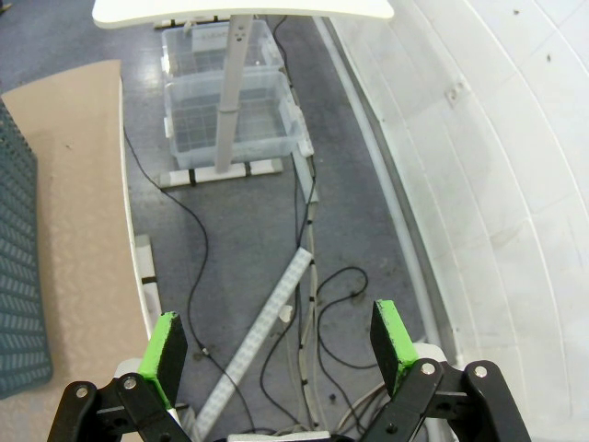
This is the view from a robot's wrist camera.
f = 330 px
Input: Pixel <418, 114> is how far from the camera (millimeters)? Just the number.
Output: 1255
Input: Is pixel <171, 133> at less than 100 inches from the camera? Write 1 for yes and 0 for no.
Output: 1
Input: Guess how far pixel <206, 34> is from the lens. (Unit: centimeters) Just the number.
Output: 141.9
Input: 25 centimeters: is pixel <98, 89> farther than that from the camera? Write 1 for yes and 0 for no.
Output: 1
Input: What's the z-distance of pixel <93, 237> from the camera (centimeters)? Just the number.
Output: 31.8
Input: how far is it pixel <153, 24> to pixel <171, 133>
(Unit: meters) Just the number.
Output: 0.882
